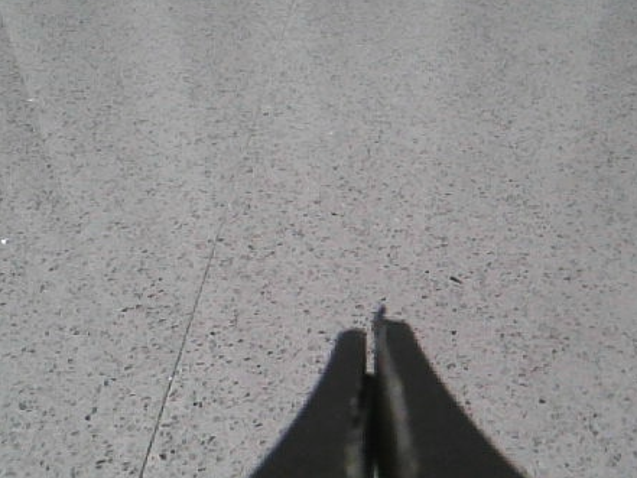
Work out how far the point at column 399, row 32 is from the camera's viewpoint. about 551 mm
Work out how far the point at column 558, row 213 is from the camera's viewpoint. about 379 mm
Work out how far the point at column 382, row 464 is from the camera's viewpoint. about 95 mm
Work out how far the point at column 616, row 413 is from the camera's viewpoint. about 285 mm
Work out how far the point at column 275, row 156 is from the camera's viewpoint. about 429 mm
